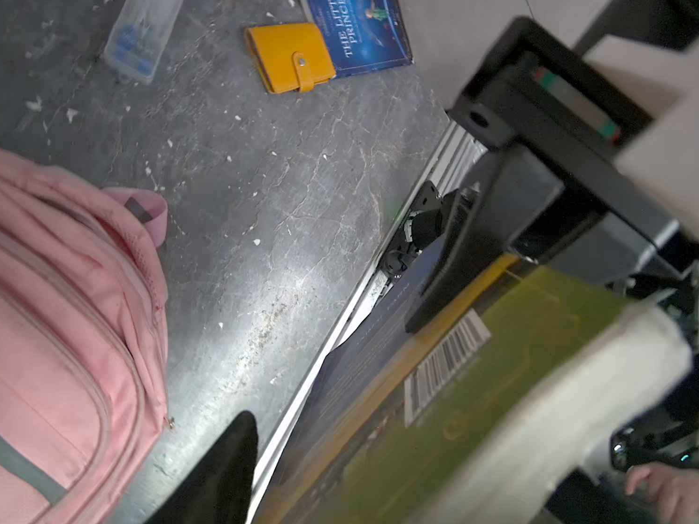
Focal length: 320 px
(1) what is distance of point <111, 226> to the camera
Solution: 10.3 inches
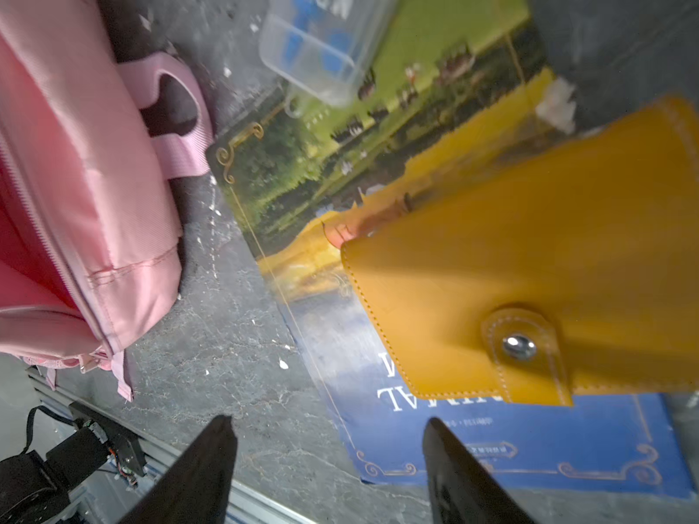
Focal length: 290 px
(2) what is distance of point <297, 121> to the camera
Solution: 5.3 inches
